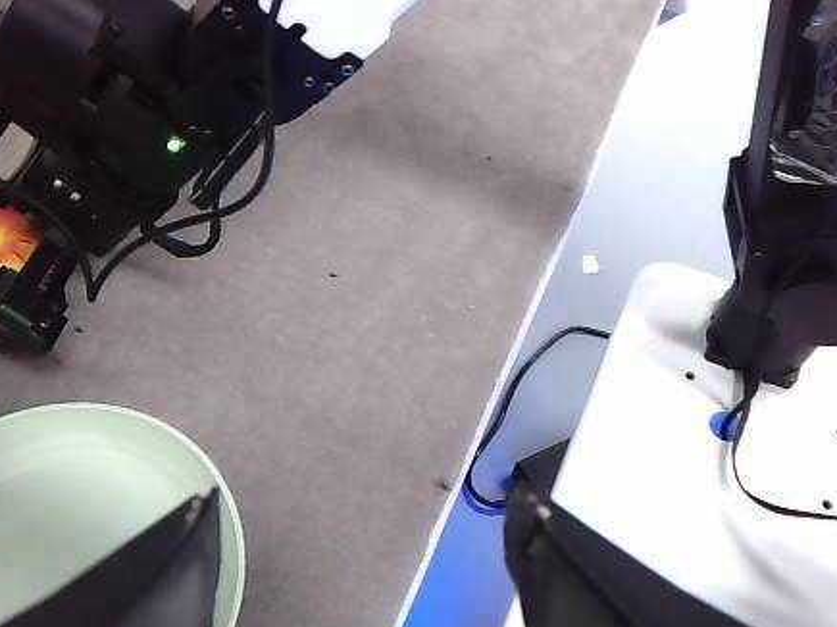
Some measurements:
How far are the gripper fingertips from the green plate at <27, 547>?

It's 41.5 centimeters.

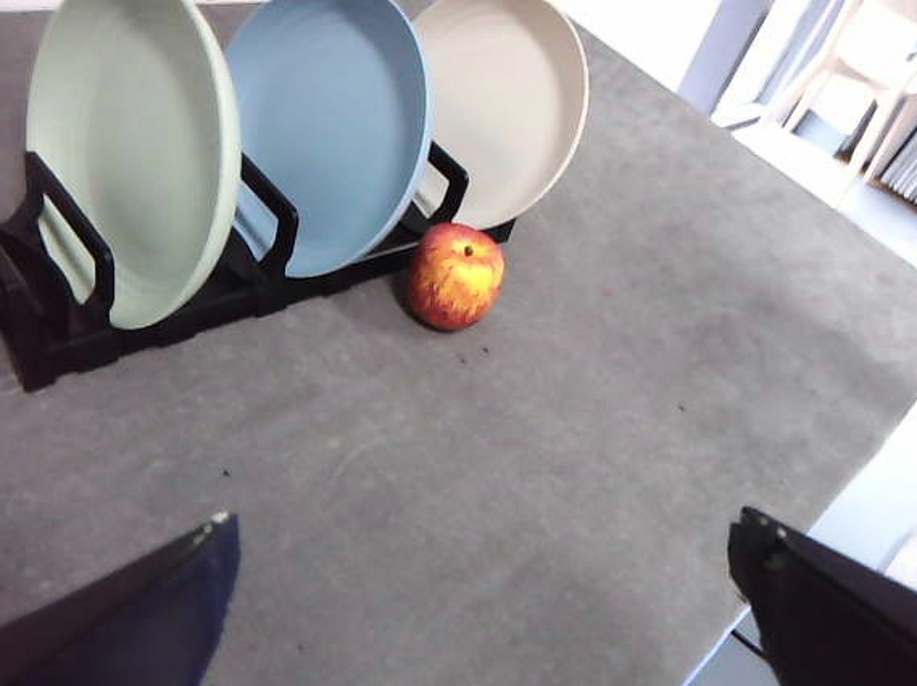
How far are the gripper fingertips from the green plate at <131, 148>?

It's 43.0 centimeters.

